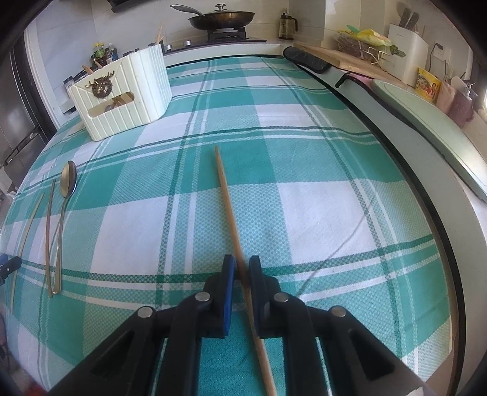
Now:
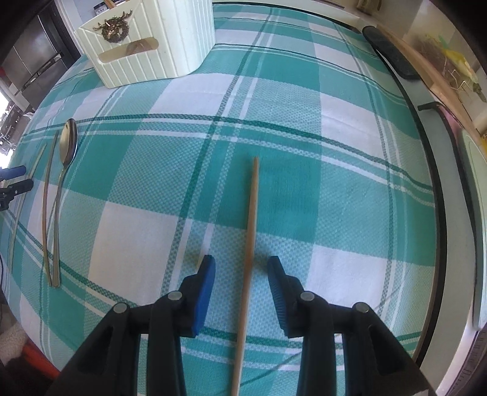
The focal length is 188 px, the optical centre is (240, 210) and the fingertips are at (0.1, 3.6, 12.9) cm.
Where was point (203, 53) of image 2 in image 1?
[165, 103]
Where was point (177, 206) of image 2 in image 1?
[166, 189]
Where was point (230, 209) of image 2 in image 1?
[206, 180]
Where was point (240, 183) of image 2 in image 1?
[209, 165]
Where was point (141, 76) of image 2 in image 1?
[123, 126]
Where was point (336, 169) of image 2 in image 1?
[277, 140]
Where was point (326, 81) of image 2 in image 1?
[258, 97]
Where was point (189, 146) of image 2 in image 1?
[169, 155]
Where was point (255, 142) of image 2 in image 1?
[214, 141]
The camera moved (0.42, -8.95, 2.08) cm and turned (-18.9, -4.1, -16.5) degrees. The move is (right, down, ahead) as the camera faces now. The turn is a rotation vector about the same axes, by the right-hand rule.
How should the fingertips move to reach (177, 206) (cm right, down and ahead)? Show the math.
In image 1: (166, 189)
Lens distortion: small
With the camera's turn undone = (166, 189) rotated by (18.9, 4.1, 16.5) degrees = (193, 102)
Parallax in y = 102 − 206 = -104 px
Pixels from centre = 102 − 210 = -108 px
Depth = (focal length × move down − pixels from centre × move ahead) / parallax = (188 × (-8.95) − (-108) × 2.08) / (-104) = (-1682.6 − (-224.64)) / (-104) = -1457.96 / (-104) = 14.0 cm
Right of the camera ≈ -4.9 cm
Down from the camera ≈ -0.3 cm
Offset = (right, down, depth) − fingertips = (-4.9, -0.3, 14.0) − (0.1, 3.6, 12.9) = (-5.0, -3.9, 1.1) cm
Between the fingers? no
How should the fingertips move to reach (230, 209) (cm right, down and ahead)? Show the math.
In image 1: (206, 180)
Lens distortion: small
With the camera's turn undone = (206, 180) rotated by (18.9, 4.1, 16.5) degrees = (237, 104)
Parallax in y = 104 − 209 = -105 px
Pixels from centre = 104 − 210 = -106 px
Depth = (focal length × move down − pixels from centre × move ahead) / parallax = (188 × (-8.95) − (-106) × 2.08) / (-105) = (-1682.6 − (-220.48)) / (-105) = -1462.12 / (-105) = 13.9 cm
Right of the camera = (x − centre x) × depth / focal length = (230 − 240) × 13.9 / 188 = -0.7 cm
Down from the camera = (y − centre y) × depth / focal length = (209 − 210) × 13.9 / 188 = -0.1 cm
Offset = (right, down, depth) − fingertips = (-0.7, -0.1, 13.9) − (0.1, 3.6, 12.9) = (-0.8, -3.7, 1.0) cm
Between the fingers? no
